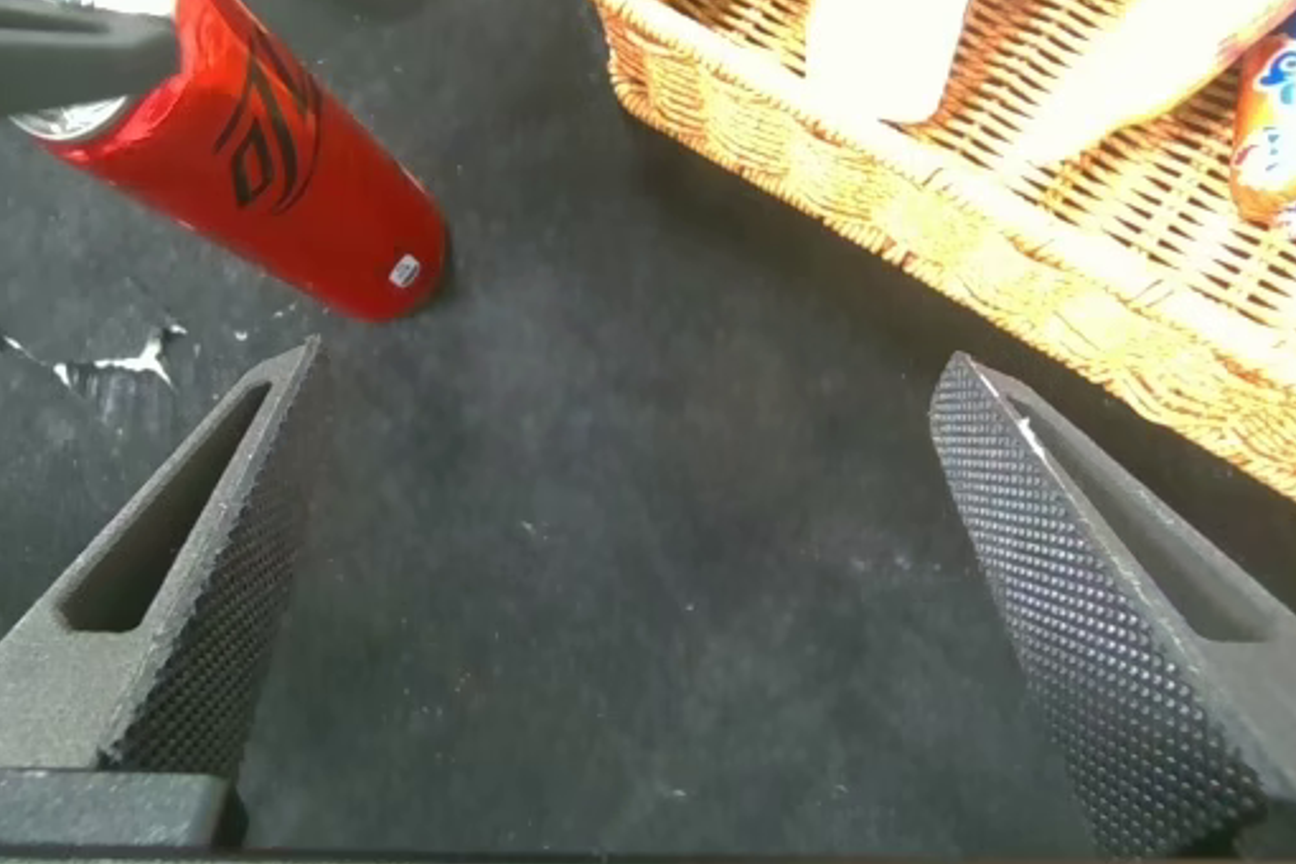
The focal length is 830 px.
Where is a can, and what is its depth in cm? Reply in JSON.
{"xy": [235, 146], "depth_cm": 19.9}
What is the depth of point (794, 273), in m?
0.274
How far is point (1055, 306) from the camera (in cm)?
21.9
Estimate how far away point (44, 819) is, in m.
0.063
